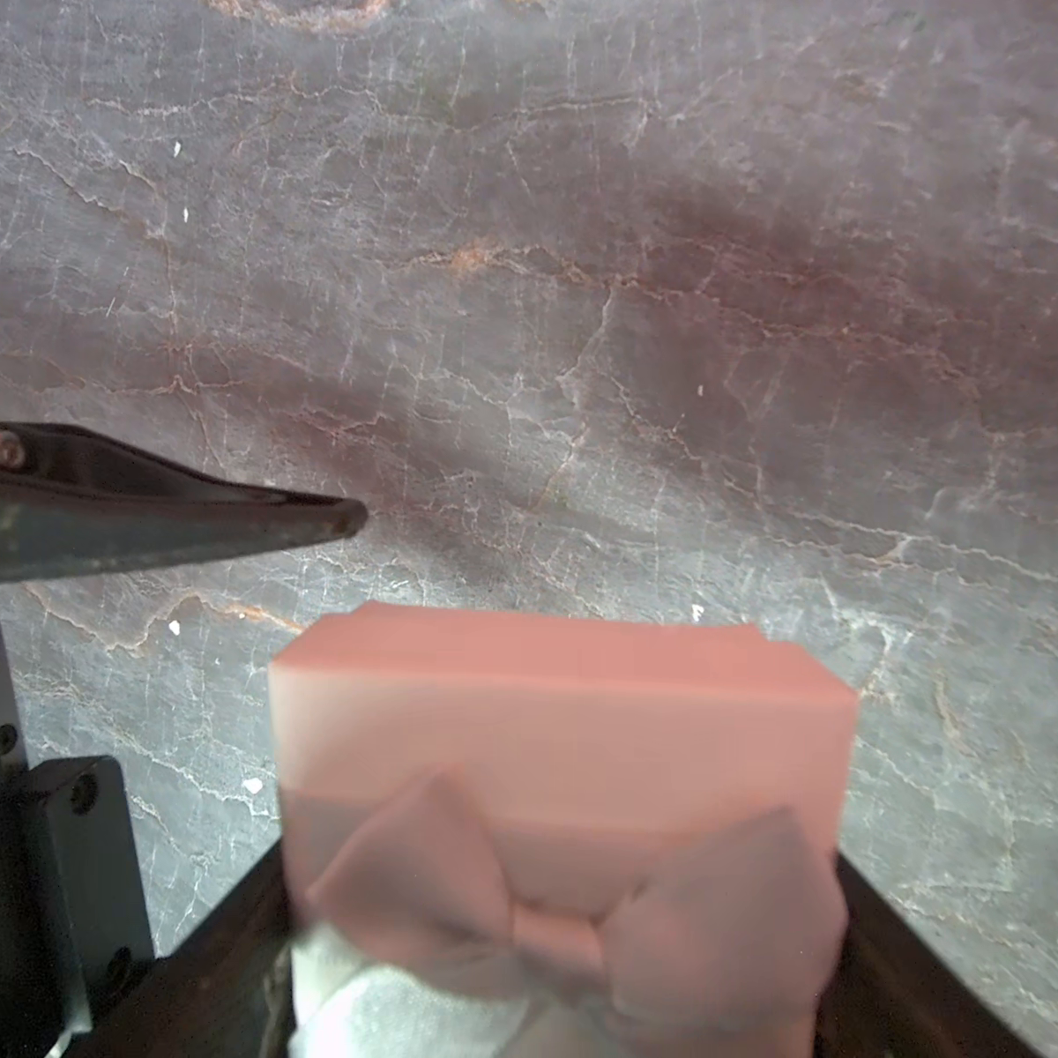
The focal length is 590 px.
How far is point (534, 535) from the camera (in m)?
0.245
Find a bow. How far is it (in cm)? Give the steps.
Pixel: (740, 964)
Opposite edges: (307, 889), (841, 943)
Size in pixels = sqrt((841 - 307)**2 + (943 - 889)**2) = 537 px
Actual size ~ 6.6 cm
Distance from the camera = focal length * actual size / size in pixels = 590 * 6.6 / 537 = 7.3 cm
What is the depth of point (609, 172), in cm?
23.4
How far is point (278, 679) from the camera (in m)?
0.075
